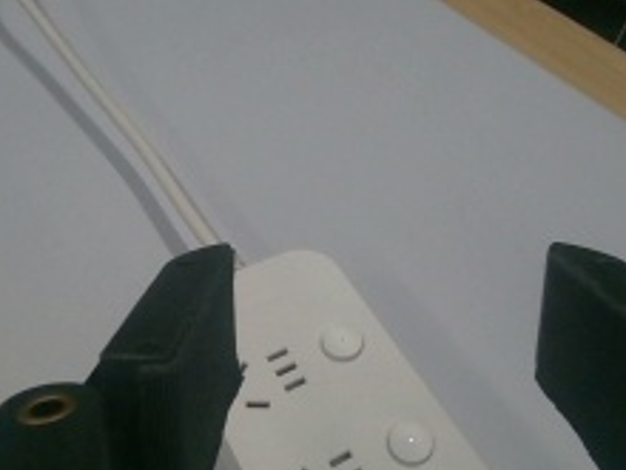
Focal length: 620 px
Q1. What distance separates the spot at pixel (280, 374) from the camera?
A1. 208 mm

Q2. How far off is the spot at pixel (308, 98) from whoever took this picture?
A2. 357 mm

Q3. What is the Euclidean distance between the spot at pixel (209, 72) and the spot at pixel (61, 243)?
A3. 143 mm

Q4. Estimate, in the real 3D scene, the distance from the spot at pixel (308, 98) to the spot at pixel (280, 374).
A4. 195 mm

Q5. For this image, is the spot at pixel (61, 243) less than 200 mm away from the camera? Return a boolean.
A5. false

